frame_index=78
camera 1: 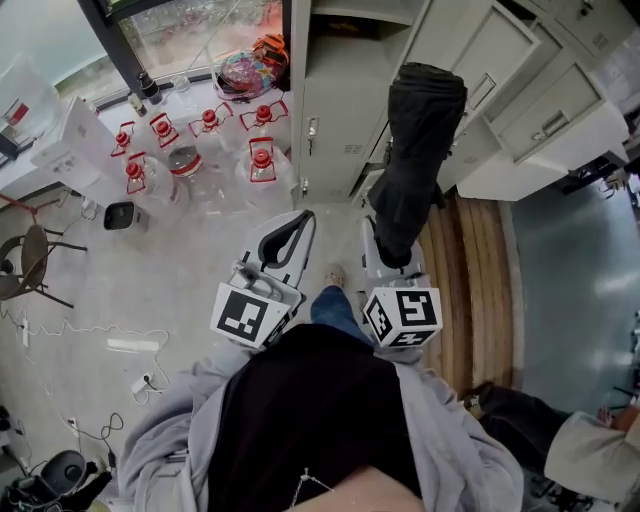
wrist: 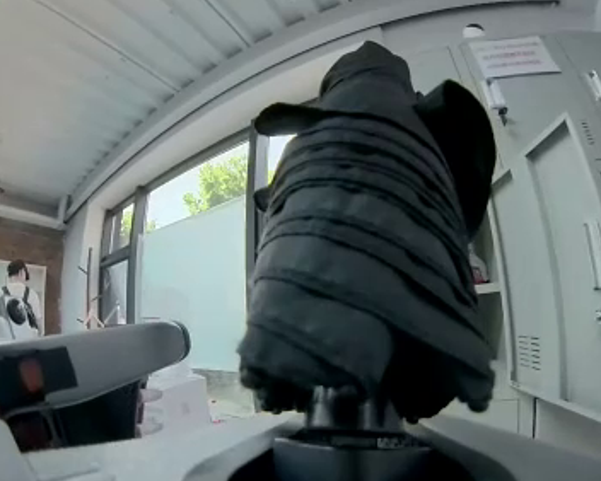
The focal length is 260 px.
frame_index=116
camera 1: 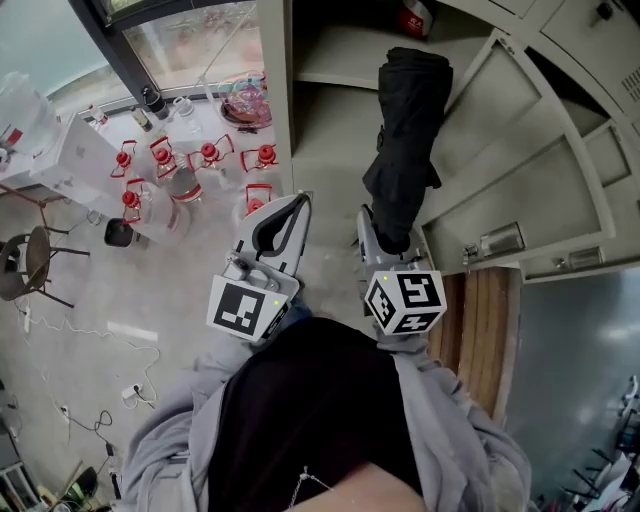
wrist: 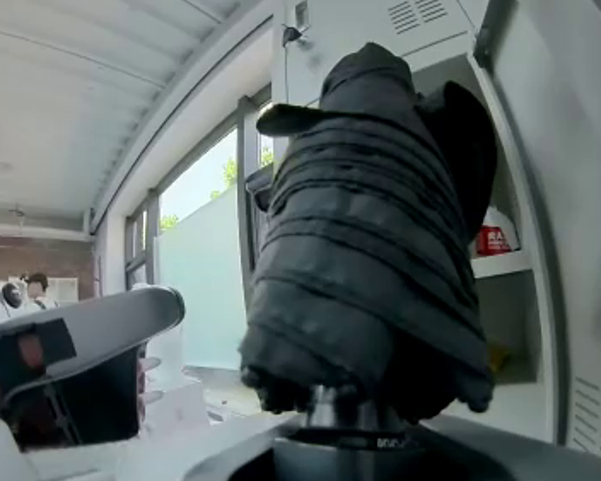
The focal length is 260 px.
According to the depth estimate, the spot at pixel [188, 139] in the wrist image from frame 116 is 7 feet from the camera.
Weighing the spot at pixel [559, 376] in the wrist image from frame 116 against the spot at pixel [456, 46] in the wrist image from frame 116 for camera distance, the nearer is the spot at pixel [559, 376] in the wrist image from frame 116.
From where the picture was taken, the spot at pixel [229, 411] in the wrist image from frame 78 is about 5 feet away.
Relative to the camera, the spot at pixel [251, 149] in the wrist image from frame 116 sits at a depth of 5 feet.
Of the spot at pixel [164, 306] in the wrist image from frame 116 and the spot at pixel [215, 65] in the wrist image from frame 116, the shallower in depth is the spot at pixel [164, 306] in the wrist image from frame 116.
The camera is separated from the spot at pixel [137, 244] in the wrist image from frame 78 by 9 feet.
